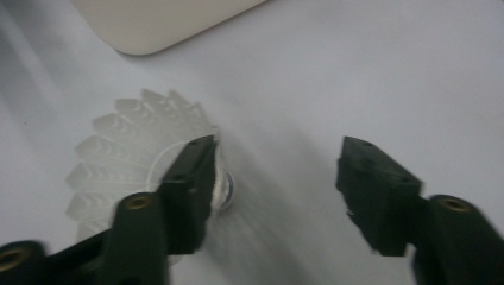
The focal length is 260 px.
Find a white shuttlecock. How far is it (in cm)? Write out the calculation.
Location: (128, 154)
Endpoints: (69, 204), (184, 101)
Size in pixels = sqrt((184 - 69)^2 + (204 - 101)^2) = 154 px
Actual size: about 9.5 cm
Distance from the camera = focal length * actual size / size in pixels = 260 * 9.5 / 154 = 16.0 cm
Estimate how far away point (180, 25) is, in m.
0.184
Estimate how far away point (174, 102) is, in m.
0.185
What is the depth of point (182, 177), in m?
0.073
